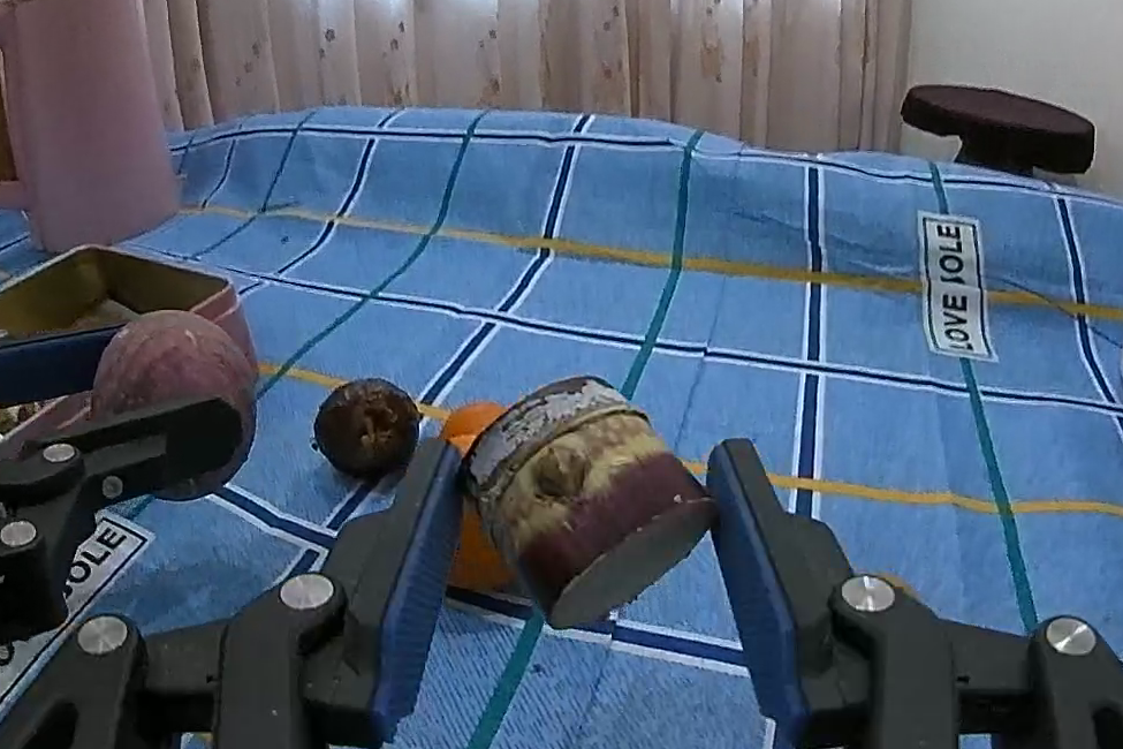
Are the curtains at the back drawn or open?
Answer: Drawn
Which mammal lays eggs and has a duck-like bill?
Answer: The platypus
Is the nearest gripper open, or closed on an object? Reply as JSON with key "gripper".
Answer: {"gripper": "closed on an object"}
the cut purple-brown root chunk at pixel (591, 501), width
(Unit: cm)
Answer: 3.1
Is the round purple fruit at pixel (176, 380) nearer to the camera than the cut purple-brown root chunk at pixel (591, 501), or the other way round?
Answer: cut purple-brown root chunk
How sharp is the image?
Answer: Slightly soft and grainy
